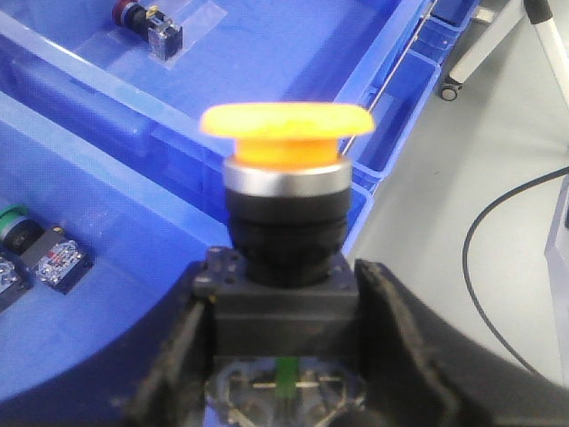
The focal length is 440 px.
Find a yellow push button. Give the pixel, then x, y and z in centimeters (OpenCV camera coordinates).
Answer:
[284, 176], at (0.0, -0.8, 9.0)

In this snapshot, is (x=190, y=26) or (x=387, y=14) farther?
(x=387, y=14)

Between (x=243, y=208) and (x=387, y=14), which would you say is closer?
(x=243, y=208)

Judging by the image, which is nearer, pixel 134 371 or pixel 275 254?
pixel 134 371

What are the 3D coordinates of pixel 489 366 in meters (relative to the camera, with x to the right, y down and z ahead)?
(0.032, 0.024, 0.071)

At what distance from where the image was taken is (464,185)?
3.613 ft

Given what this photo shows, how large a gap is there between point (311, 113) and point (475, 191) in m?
1.112

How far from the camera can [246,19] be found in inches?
21.84

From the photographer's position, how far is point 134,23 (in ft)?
1.577

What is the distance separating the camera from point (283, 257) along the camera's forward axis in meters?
0.098

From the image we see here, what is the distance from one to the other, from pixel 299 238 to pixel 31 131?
220 mm

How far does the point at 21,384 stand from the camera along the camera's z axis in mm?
336

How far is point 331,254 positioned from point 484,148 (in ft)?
3.906

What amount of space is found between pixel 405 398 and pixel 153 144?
0.863 feet

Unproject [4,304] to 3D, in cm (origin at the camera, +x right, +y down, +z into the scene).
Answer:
(-21.8, 7.0, 35.0)

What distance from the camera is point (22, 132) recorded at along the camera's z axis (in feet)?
0.826

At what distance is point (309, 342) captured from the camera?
101 millimetres

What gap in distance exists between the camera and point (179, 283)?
108 millimetres
